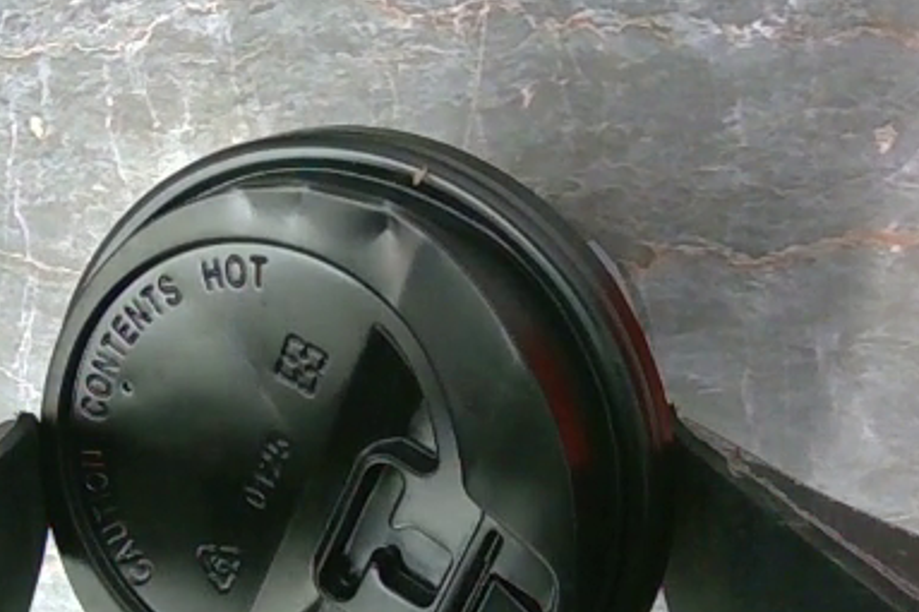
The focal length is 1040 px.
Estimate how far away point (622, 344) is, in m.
0.124
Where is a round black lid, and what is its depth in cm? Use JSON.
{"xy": [358, 423], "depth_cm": 12.7}
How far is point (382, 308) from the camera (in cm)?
12.3
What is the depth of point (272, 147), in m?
0.136
